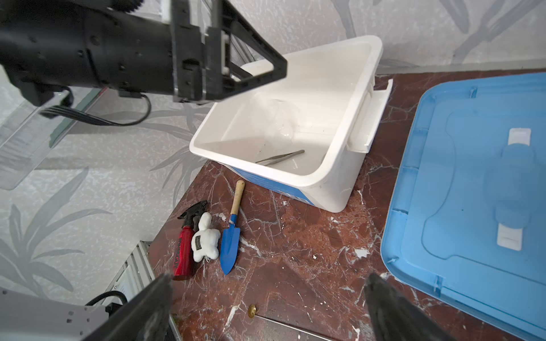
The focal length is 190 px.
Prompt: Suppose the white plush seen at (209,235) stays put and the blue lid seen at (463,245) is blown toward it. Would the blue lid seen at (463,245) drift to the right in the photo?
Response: no

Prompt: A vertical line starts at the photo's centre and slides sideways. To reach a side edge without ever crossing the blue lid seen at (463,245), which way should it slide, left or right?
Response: left

